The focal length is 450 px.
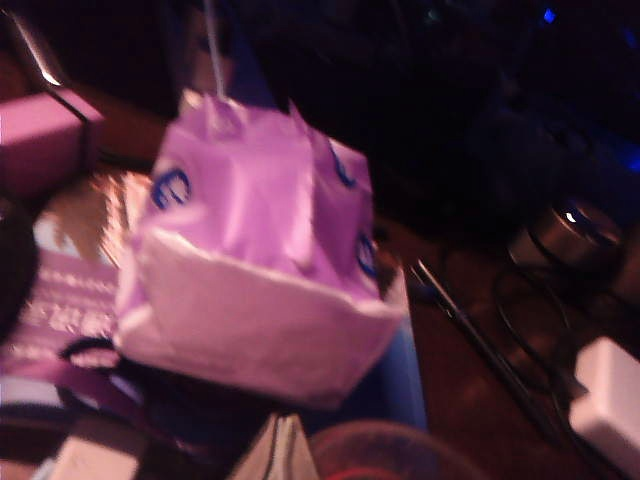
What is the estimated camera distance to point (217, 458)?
0.589 ft

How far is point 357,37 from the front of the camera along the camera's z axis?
580mm

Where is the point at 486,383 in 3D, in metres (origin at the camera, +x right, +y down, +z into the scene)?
(0.098, 0.089, 0.284)

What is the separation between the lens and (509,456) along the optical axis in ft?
0.826

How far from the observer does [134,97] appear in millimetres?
341

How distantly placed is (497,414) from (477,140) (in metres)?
0.268

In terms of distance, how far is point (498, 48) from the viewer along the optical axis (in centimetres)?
62.1

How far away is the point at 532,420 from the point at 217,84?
0.991 ft

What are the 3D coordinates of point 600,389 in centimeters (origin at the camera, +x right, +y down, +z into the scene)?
(16.7, 9.1, 27.9)

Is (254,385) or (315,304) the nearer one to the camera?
(315,304)

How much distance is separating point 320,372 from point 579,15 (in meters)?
0.617

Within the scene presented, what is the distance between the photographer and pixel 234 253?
0.481 feet

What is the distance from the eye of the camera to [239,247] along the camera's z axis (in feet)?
0.489

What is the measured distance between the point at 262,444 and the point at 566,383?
26.8cm

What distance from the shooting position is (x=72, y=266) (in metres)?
0.211

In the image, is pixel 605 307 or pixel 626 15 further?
pixel 626 15

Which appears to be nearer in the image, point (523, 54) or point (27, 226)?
point (27, 226)
